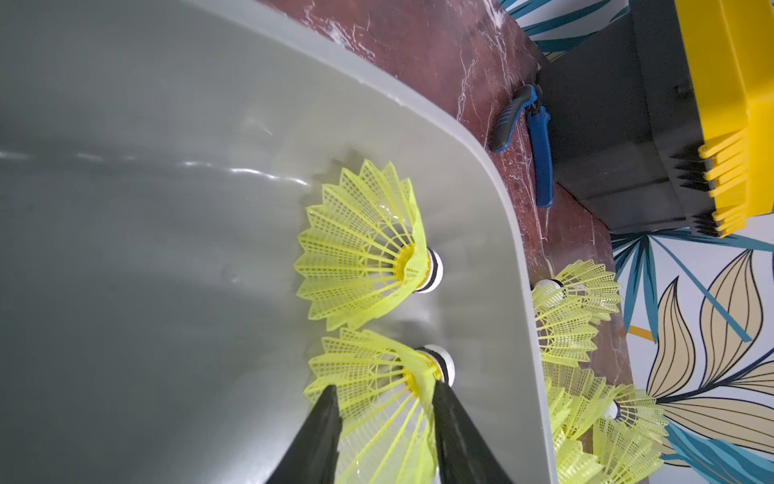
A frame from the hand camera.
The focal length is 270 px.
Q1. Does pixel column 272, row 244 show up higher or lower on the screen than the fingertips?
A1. Pixel column 272, row 244 is higher in the image.

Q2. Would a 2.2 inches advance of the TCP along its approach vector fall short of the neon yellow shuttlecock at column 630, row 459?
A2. Yes.

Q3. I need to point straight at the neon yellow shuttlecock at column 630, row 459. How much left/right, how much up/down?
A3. Go 10.4 inches to the right and 9.5 inches down.

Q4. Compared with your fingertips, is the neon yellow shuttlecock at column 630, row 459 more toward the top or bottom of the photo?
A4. The neon yellow shuttlecock at column 630, row 459 is closer to the bottom edge than the fingertips.

